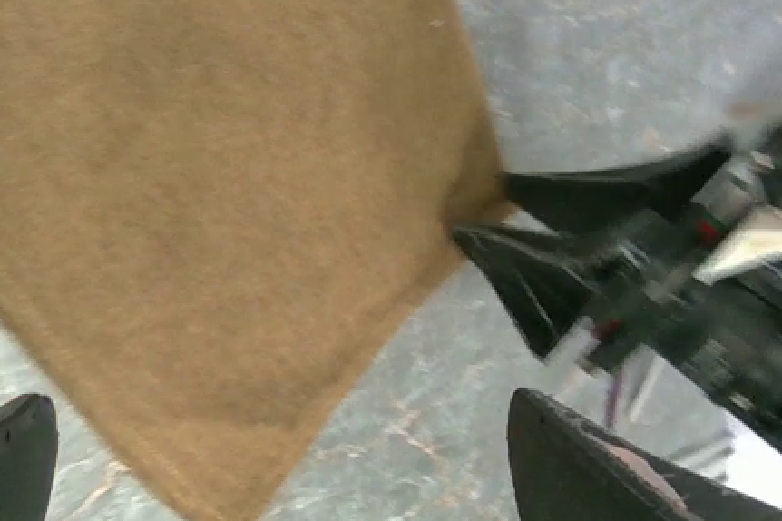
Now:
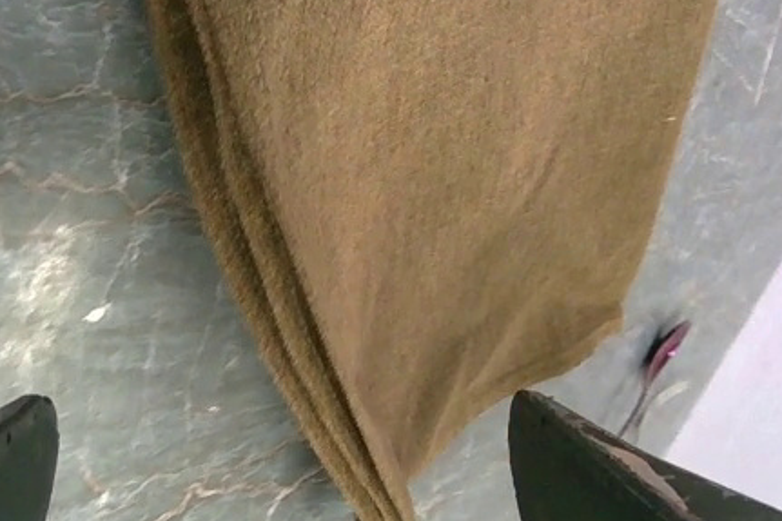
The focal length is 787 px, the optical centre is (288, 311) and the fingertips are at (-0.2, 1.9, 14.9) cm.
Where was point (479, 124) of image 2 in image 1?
[215, 96]
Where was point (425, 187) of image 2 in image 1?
[185, 163]
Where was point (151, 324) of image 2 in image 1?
out of view
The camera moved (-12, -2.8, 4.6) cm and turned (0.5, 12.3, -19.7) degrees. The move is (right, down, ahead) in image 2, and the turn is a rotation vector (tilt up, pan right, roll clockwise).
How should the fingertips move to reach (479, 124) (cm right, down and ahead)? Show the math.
Same point in image 1: (215, 96)
Lens distortion: small
With the camera's turn undone = (215, 96) rotated by (-0.5, -12.3, 19.7) degrees = (122, 54)
Shift in x = 122 − 479 = -357 px
Pixels from centre = 122 − 288 = -166 px
Depth = (focal length × move right − pixels from centre × move ahead) / shift = (787 × (-12) − (-166) × 4.6) / (-357) = (-9444 − (-763.6)) / (-357) = -8680.4 / (-357) = 24.3 cm
Right of the camera = (x − centre x) × depth / focal length = (479 − 288) × 24.3 / 787 = 5.9 cm
Down from the camera = (y − centre y) × depth / focal length = (124 − 311) × 24.3 / 787 = -5.8 cm
From the fingertips = (right, down, depth) − fingertips = (5.9, -5.8, 24.3) − (-0.2, 1.9, 14.9) = (6.1, -7.7, 9.4) cm
Between the fingers? no
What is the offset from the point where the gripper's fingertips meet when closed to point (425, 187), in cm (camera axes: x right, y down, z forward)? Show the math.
Same point in image 1: (185, 163)
Lens distortion: small
With the camera's turn undone = (185, 163) rotated by (-0.5, -12.3, 19.7) degrees = (68, 107)
Shift in x = 68 − 425 = -357 px
Pixels from centre = 68 − 288 = -220 px
Depth = (focal length × move right − pixels from centre × move ahead) / shift = (787 × (-12) − (-220) × 4.6) / (-357) = (-9444 − (-1012)) / (-357) = -8432 / (-357) = 23.6 cm
Right of the camera = (x − centre x) × depth / focal length = (425 − 288) × 23.6 / 787 = 4.1 cm
Down from the camera = (y − centre y) × depth / focal length = (187 − 311) × 23.6 / 787 = -3.7 cm
From the fingertips = (right, down, depth) − fingertips = (4.1, -3.7, 23.6) − (-0.2, 1.9, 14.9) = (4.3, -5.6, 8.7) cm
Between the fingers? no
